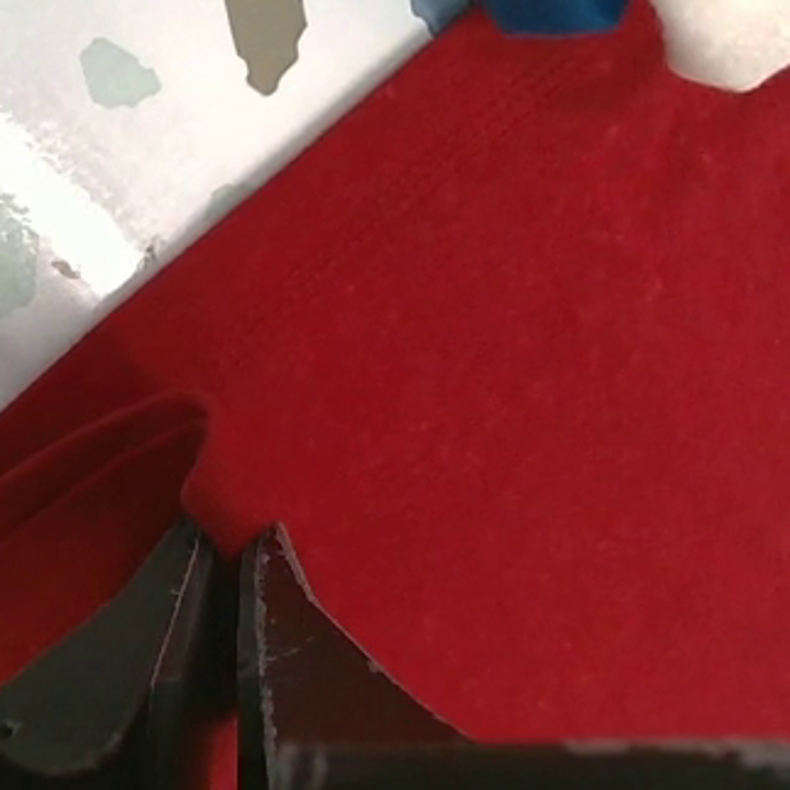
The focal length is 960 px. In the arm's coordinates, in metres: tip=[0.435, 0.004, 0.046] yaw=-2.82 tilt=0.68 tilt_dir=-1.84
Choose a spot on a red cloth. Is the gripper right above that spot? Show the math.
Red cloth: pixel (627, 382)
Where the gripper would land: (161, 463)
Offset right in the picture: about 0.114 m
Offset up in the picture: about 0.002 m
Picture right, in the arm's axes = (cos(yaw), sin(yaw)) = (cos(-2.82), sin(-2.82)) = (-0.949, -0.316)
Picture up, in the arm's axes = (-sin(yaw), cos(yaw)) = (0.316, -0.949)
Move = offset right * picture right + offset up * picture up = 0.114 * (-0.949, -0.316) + 0.002 * (0.316, -0.949) = (-0.108, -0.038) m
New position = tip + move = (0.435, 0.004) + (-0.108, -0.038) = (0.327, -0.034) m
Length of the move = sqrt((-0.108)^2 + (-0.038)^2) = 0.114 m
Lined up (within 0.02 m)? 0.114 >= 0.02, so no
